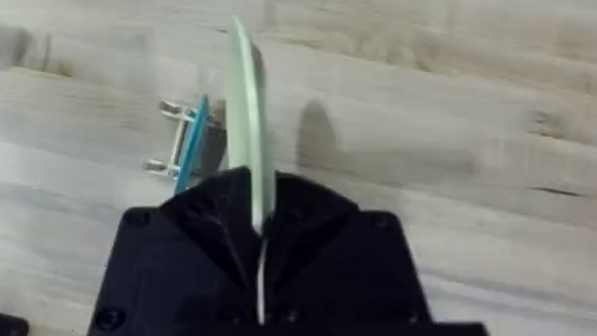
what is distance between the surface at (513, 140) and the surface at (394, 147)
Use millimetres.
roughly 131 millimetres

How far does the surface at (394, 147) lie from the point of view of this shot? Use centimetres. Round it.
roughly 57 centimetres

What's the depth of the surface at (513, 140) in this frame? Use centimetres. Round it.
roughly 57 centimetres

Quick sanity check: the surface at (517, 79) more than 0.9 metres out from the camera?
no

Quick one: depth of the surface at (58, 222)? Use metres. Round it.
roughly 0.56 metres

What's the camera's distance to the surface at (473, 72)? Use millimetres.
roughly 573 millimetres

